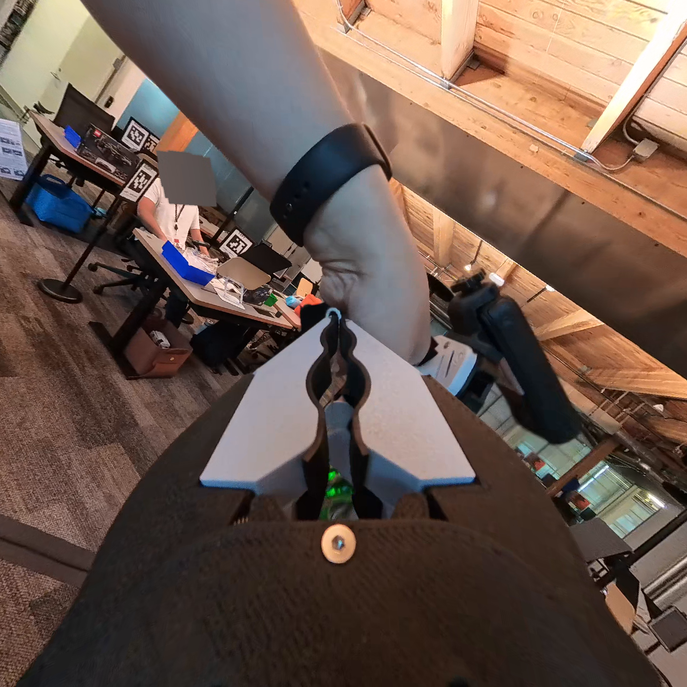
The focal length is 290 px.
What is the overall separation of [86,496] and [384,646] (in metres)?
1.740

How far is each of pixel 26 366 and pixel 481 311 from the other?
216.3 centimetres

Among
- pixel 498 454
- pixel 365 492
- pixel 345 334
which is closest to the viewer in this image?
pixel 498 454

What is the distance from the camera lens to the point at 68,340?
180.8 centimetres

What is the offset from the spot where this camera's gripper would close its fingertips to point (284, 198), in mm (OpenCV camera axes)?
(-29, -62, -4)

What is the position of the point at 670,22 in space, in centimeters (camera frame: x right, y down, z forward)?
(143.1, -140.6, 126.0)

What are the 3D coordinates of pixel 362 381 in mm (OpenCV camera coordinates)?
(6, 13, 97)

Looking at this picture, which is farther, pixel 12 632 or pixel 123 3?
pixel 12 632

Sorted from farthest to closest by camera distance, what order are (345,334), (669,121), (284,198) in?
(669,121) > (284,198) > (345,334)

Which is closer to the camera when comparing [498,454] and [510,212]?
[498,454]

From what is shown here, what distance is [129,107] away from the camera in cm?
403.3

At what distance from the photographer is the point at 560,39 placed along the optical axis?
1.841 meters

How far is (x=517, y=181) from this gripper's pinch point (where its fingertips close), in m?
2.724

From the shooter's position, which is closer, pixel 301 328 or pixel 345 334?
pixel 345 334

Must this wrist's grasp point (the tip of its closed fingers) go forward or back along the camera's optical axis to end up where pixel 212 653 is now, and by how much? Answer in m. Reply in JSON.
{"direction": "back", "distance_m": 0.114}

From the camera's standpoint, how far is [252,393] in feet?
0.289

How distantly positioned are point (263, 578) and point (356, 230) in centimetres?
13.7

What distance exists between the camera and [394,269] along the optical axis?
0.143 meters

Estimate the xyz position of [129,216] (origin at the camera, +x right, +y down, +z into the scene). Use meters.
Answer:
(-1.747, -1.039, 2.355)

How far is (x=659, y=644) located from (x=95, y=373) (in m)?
5.288

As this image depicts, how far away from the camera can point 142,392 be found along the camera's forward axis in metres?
1.898

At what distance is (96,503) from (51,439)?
1.222 feet

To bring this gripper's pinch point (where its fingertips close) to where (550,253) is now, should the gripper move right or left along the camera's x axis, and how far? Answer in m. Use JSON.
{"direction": "right", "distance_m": 1.498}

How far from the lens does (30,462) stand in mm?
1186

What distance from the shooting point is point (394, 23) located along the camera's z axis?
261.7cm

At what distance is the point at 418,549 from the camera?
49 millimetres

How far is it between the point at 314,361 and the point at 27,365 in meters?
2.152
